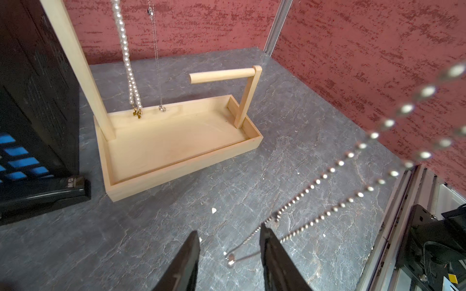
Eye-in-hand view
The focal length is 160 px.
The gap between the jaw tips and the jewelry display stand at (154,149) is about 28 cm.
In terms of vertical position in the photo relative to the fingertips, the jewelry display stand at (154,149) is further up.
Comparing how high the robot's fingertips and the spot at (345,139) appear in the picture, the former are lower.
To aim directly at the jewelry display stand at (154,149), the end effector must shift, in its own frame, down.
